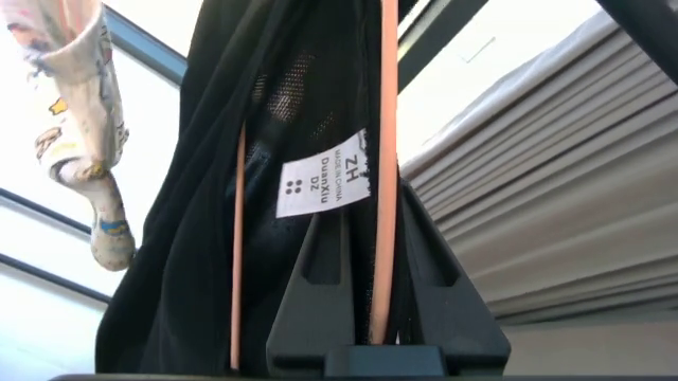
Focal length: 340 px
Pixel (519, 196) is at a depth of 97.5 centimetres.
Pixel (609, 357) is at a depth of 104.5 centimetres.
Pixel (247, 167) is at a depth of 15.9 centimetres.
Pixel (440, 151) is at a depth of 98.3 centimetres.
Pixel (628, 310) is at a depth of 107.0 centimetres.
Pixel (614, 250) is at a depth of 95.2 centimetres.
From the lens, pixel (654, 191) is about 81.9 centimetres away.
